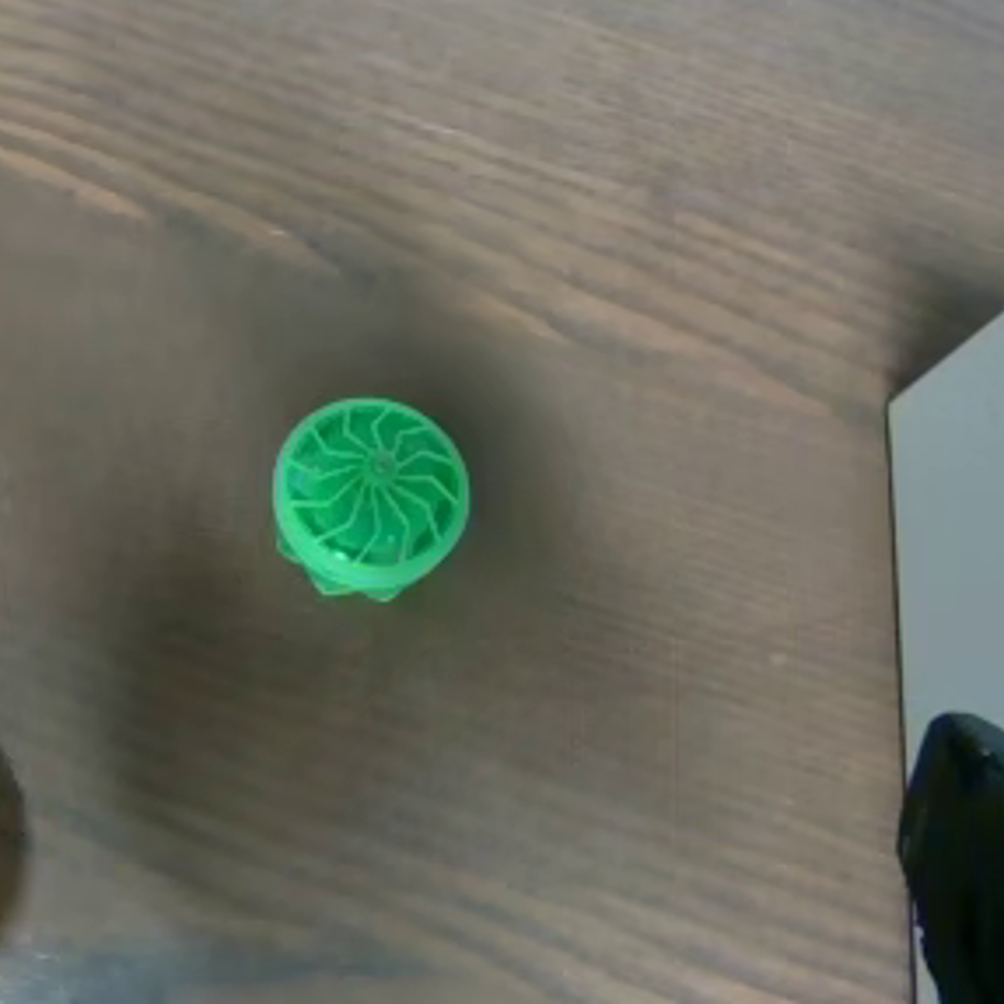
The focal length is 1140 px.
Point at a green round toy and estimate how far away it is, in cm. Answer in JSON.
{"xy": [369, 502], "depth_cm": 29.4}
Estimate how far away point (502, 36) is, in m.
0.41
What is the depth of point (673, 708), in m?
0.31
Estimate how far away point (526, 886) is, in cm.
28.1
